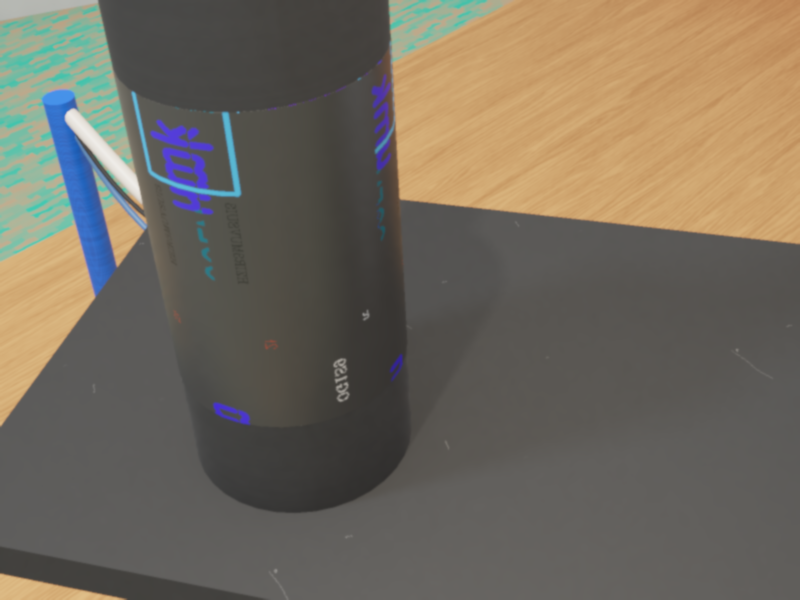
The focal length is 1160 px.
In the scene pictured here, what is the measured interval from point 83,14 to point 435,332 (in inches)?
134.25

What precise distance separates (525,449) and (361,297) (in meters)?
0.097

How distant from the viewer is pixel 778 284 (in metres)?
0.462

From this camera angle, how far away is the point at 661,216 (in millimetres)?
1079

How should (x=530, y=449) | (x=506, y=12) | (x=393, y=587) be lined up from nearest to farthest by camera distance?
(x=393, y=587)
(x=530, y=449)
(x=506, y=12)

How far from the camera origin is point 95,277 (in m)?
0.848

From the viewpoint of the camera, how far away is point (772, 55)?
1314 millimetres

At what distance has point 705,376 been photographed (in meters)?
0.423

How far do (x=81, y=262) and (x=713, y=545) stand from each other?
809 mm

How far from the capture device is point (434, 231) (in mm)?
501

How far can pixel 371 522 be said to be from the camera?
0.376 m

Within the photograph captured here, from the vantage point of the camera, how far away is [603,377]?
1.393 feet

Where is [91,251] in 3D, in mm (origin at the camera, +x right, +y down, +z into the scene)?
(-222, -35, 833)

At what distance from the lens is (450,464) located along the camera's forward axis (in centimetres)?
39.4

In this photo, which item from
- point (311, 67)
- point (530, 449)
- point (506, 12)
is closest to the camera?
point (311, 67)

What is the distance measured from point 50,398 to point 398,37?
9.999ft

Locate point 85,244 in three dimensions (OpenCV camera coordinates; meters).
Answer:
(-0.226, -0.040, 0.830)

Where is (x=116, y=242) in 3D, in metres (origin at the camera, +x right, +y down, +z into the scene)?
(-0.266, -0.054, 1.084)

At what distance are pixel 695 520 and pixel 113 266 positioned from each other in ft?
1.889

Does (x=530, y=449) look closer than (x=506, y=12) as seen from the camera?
Yes

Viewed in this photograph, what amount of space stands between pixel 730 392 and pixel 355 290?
0.159m
